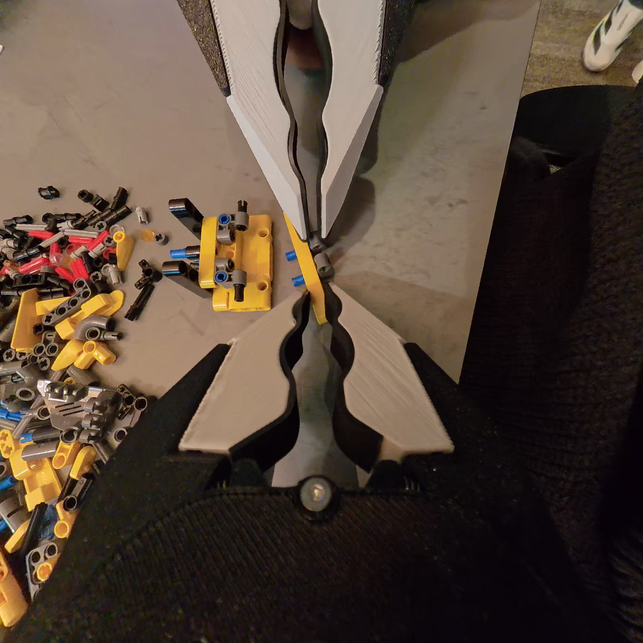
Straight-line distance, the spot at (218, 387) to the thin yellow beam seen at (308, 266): 9.0 cm.
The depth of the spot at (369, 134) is 17.5 cm.
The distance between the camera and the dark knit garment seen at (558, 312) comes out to 12.2 cm.
